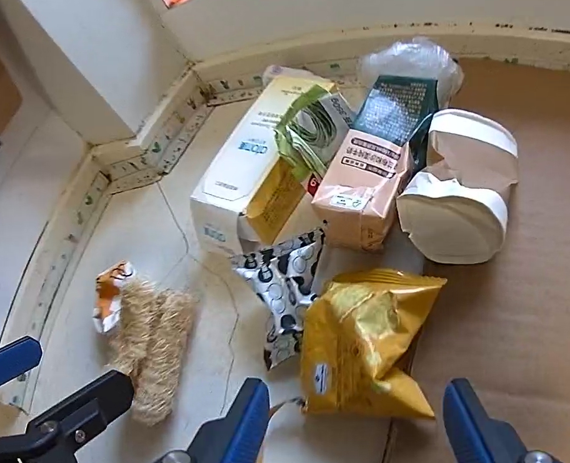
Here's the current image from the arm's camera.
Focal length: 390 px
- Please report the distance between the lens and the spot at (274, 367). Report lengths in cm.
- 20.1 cm
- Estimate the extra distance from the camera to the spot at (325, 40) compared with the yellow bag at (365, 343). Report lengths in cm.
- 15.2 cm
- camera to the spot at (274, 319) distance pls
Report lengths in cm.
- 19.3 cm
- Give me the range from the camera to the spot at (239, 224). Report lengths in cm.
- 22.0 cm
